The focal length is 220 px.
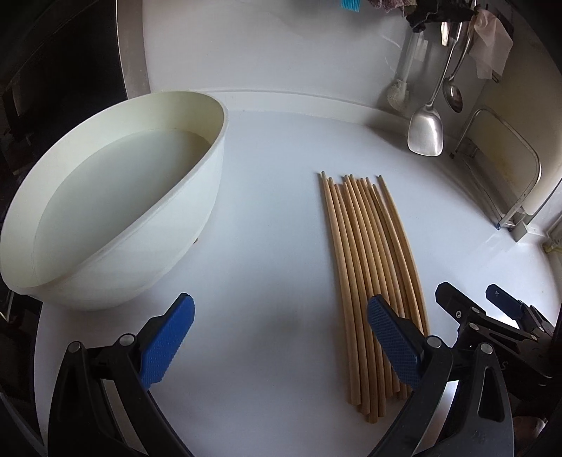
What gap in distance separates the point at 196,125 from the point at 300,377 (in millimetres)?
289

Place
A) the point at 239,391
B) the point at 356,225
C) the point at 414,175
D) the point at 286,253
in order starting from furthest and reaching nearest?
the point at 414,175
the point at 356,225
the point at 286,253
the point at 239,391

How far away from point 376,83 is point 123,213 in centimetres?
44.5

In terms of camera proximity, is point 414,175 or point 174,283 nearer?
point 174,283

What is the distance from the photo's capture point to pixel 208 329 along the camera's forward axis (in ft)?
0.46

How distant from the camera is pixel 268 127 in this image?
31.6cm

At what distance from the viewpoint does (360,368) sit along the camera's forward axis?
131 mm

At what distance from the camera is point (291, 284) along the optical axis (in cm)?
16.9

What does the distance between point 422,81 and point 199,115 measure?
1.349ft

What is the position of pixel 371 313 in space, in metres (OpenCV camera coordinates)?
(0.050, 0.043, 0.106)

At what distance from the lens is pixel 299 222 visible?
0.21 metres

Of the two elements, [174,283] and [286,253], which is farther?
[286,253]

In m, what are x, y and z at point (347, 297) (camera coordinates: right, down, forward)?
(0.054, 0.051, 0.163)

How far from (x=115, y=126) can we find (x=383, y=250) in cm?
39.4

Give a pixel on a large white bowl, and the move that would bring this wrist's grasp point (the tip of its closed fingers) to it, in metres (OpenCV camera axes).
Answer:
(116, 224), offset (-0.149, -0.044, 0.024)

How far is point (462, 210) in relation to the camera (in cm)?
26.0

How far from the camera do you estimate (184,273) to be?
16.5 centimetres

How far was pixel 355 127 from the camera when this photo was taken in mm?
356
